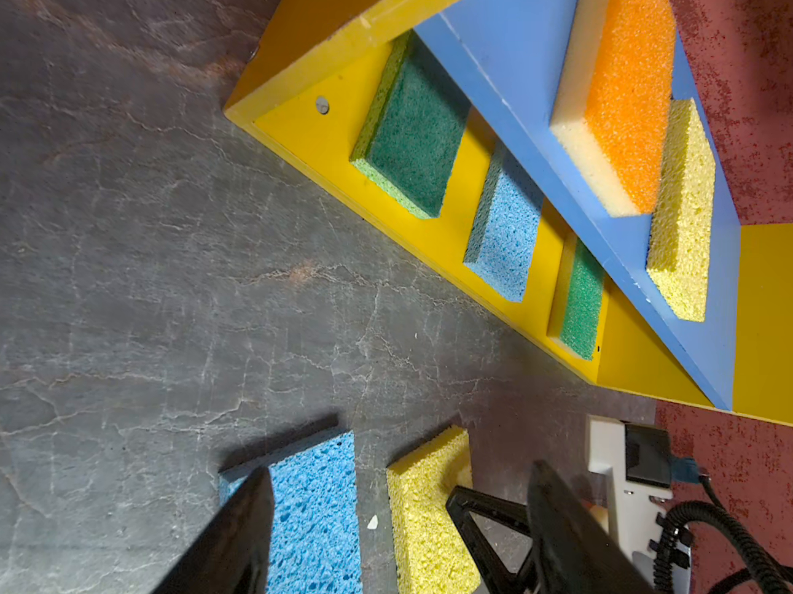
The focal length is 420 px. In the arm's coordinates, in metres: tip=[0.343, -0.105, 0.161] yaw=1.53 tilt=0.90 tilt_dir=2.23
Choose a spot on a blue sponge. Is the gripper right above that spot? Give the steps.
Blue sponge: at (313, 580)
Going straight down, the gripper lands at: (180, 376)
Offset right in the image ≈ 0.070 m
Offset up in the image ≈ -0.117 m
Image right, in the arm's axes = (cos(yaw), sin(yaw)) = (cos(1.53), sin(1.53)) = (0.041, 0.999)
Image up, in the arm's axes = (-sin(yaw), cos(yaw)) = (-0.999, 0.041)
Move = offset right × image right + offset up × image up = 0.070 × (0.041, 0.999) + (-0.117) × (-0.999, 0.041) = (0.120, 0.065) m
Target = tip + move = (0.343, -0.105) + (0.120, 0.065) = (0.463, -0.040) m
Distance to move = √(0.120² + 0.065²) = 0.136 m
Lined up (within 0.02 m)? 0.136 ≥ 0.02, so no
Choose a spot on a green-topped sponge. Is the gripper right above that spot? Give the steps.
Green-topped sponge: at (579, 276)
Going straight down, the gripper lands at: (180, 376)
Offset right in the image ≈ 0.380 m
Offset up in the image ≈ 0.045 m
Image right, in the arm's axes = (cos(yaw), sin(yaw)) = (cos(1.53), sin(1.53)) = (0.041, 0.999)
Image up, in the arm's axes = (-sin(yaw), cos(yaw)) = (-0.999, 0.041)
Move = offset right × image right + offset up × image up = 0.380 × (0.041, 0.999) + 0.045 × (-0.999, 0.041) = (-0.029, 0.381) m
Target = tip + move = (0.343, -0.105) + (-0.029, 0.381) = (0.314, 0.276) m
Distance to move = √((-0.029)² + 0.381²) = 0.382 m
Lined up (within 0.02 m)? 0.382 ≥ 0.02, so no
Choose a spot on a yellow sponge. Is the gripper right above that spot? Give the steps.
Yellow sponge: at (435, 567)
Going straight down, the gripper lands at: (180, 376)
Offset right in the image ≈ 0.171 m
Offset up in the image ≈ -0.153 m
Image right, in the arm's axes = (cos(yaw), sin(yaw)) = (cos(1.53), sin(1.53)) = (0.041, 0.999)
Image up, in the arm's axes = (-sin(yaw), cos(yaw)) = (-0.999, 0.041)
Move = offset right × image right + offset up × image up = 0.171 × (0.041, 0.999) + (-0.153) × (-0.999, 0.041) = (0.160, 0.165) m
Target = tip + move = (0.343, -0.105) + (0.160, 0.165) = (0.503, 0.060) m
Distance to move = √(0.160² + 0.165²) = 0.230 m
Lined up (within 0.02 m)? 0.230 ≥ 0.02, so no
